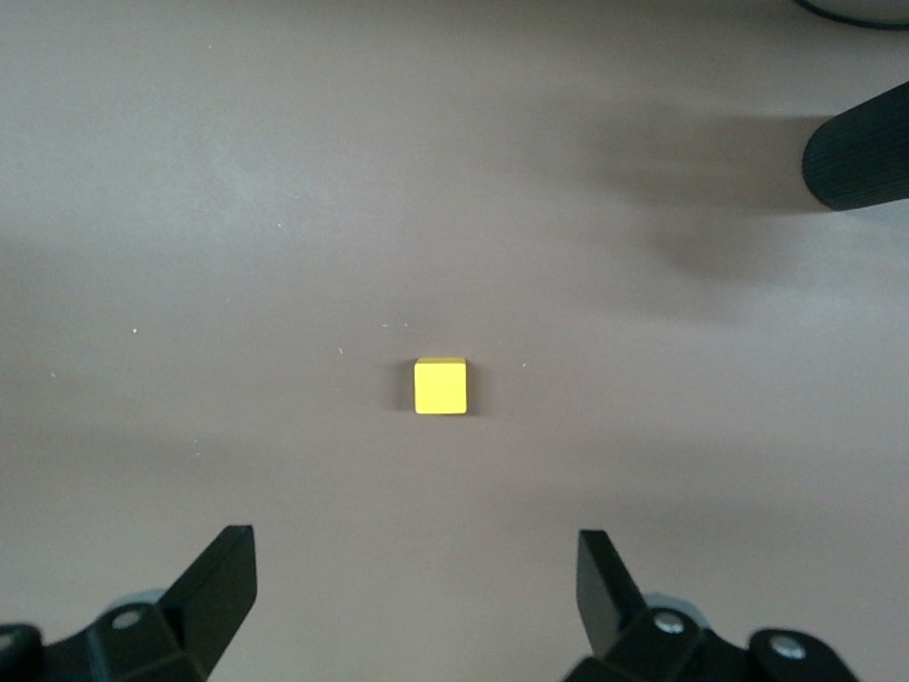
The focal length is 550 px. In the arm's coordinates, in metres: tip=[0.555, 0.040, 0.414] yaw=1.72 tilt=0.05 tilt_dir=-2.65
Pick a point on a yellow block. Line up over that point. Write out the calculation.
Yellow block: pixel (441, 377)
Where the gripper would land: (450, 378)
Gap right in the picture: about -0.009 m
Gap up in the picture: about 0.002 m
Picture right, in the arm's axes = (cos(yaw), sin(yaw)) = (cos(1.72), sin(1.72)) = (-0.149, 0.989)
Picture up, in the arm's axes = (-sin(yaw), cos(yaw)) = (-0.989, -0.149)
Move = gap right * picture right + gap up * picture up = -0.009 * (-0.149, 0.989) + 0.002 * (-0.989, -0.149) = (-0.001, -0.009) m
Target = tip + move = (0.555, 0.040) + (-0.001, -0.009) = (0.554, 0.031) m
Length of the move = sqrt((-0.001)^2 + (-0.009)^2) = 0.009 m
Lined up to begin with (within 0.02 m)? 0.009 < 0.02, so yes
